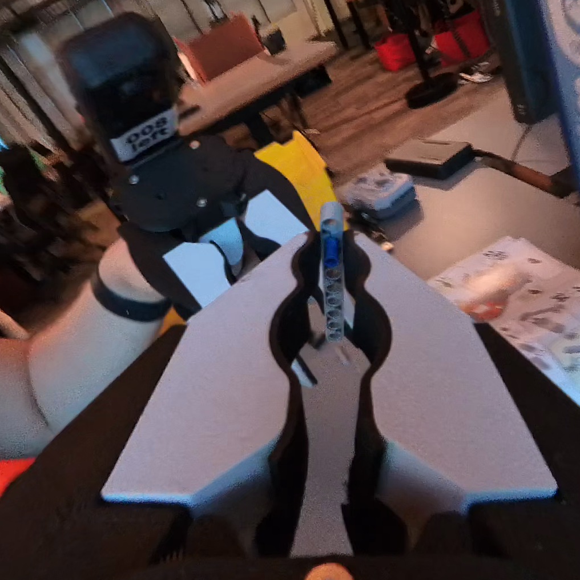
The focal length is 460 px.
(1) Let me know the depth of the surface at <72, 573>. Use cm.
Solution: About 6.0 cm.
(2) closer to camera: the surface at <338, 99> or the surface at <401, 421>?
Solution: The surface at <401, 421> sits closer.
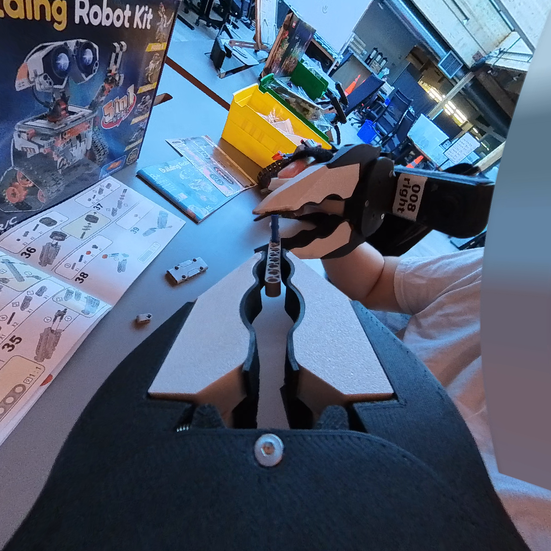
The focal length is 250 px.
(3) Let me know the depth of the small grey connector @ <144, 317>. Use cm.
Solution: About 28.3 cm.
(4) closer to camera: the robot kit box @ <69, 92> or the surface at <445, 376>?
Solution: The robot kit box @ <69, 92> sits closer.
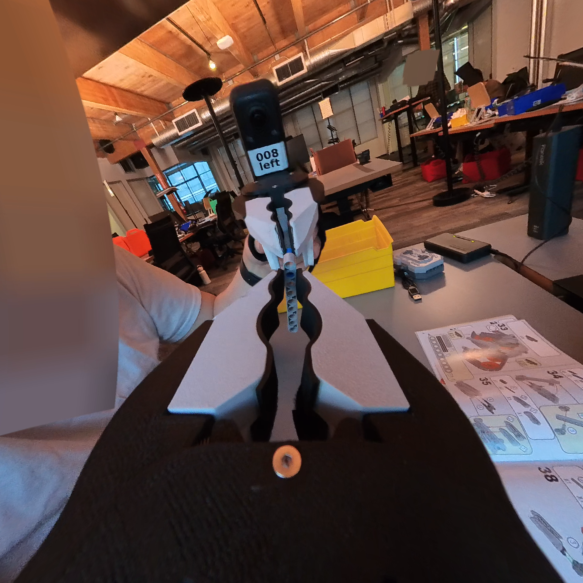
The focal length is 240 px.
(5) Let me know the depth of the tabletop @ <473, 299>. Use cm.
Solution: About 39.3 cm.
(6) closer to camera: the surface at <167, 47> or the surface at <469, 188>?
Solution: The surface at <469, 188> sits closer.
